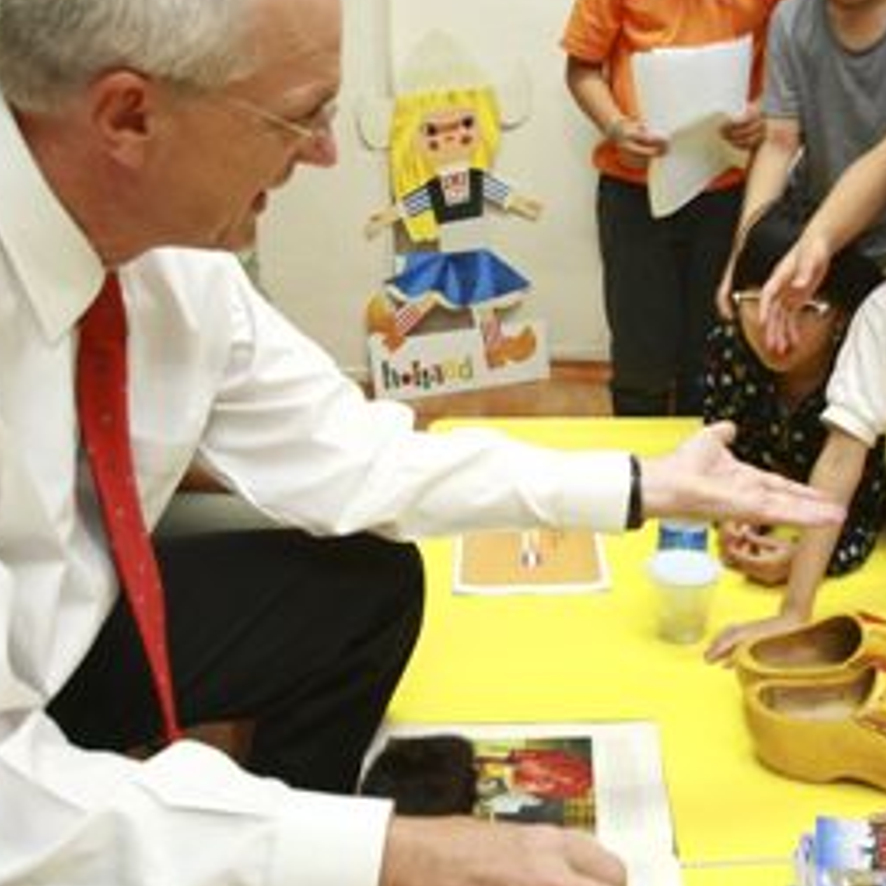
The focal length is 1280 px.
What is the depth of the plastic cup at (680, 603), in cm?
160.3
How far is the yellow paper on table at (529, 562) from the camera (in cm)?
180.2
